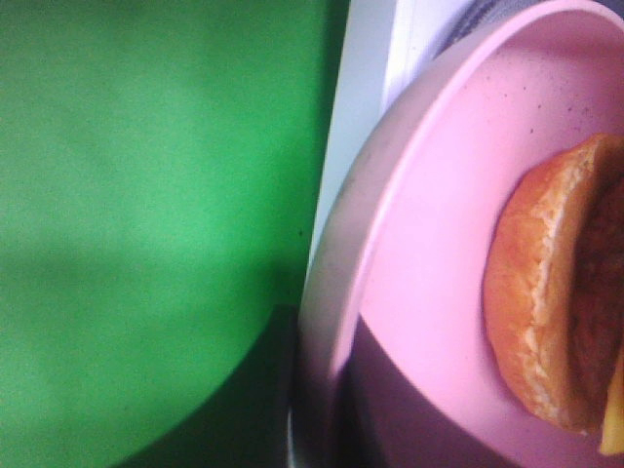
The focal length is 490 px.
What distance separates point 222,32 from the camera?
18.5 cm

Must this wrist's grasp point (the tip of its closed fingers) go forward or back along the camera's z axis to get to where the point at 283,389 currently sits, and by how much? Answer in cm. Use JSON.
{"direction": "back", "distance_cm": 3.9}

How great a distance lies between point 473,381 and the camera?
0.540 ft

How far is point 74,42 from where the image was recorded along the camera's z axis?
0.16 meters

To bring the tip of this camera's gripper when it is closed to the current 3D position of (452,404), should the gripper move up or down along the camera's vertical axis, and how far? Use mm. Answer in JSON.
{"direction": "down", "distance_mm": 29}

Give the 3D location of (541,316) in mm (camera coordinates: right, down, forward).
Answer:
(70, 31, 151)

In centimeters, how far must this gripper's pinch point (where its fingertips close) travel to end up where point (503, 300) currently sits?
7.3

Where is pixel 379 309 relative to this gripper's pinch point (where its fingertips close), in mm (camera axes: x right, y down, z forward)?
(18, -6, 11)

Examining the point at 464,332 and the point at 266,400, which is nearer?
the point at 266,400

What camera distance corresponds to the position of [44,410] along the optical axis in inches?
6.24

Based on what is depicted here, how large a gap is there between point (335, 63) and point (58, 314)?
14.7 centimetres

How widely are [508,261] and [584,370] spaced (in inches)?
1.65

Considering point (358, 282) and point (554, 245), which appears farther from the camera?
point (554, 245)

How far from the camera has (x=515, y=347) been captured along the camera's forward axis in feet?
0.51

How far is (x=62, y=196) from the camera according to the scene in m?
0.16

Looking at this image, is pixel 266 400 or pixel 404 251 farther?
pixel 404 251

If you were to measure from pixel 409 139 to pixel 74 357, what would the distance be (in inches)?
5.28

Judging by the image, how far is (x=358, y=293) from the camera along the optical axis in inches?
3.59

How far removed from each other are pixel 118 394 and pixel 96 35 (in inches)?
4.78

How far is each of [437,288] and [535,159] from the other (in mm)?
56

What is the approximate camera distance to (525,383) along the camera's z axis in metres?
0.16

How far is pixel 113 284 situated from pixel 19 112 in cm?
6.2

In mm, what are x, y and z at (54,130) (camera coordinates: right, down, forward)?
(-82, -27, 155)

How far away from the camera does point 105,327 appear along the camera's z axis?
168mm

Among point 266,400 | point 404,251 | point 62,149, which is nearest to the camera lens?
point 266,400

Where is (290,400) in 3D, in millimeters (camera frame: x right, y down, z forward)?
(-4, 29, 78)

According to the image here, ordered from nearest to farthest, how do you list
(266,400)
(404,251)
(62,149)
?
(266,400), (404,251), (62,149)
